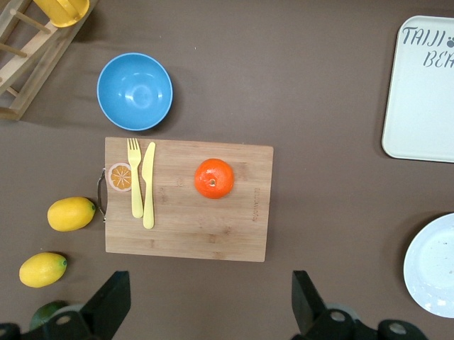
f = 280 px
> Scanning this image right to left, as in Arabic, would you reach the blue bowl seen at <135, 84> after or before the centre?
After
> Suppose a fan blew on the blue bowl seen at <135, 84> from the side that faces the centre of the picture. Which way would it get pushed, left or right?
Left
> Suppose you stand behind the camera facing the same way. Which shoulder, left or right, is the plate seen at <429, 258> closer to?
Right
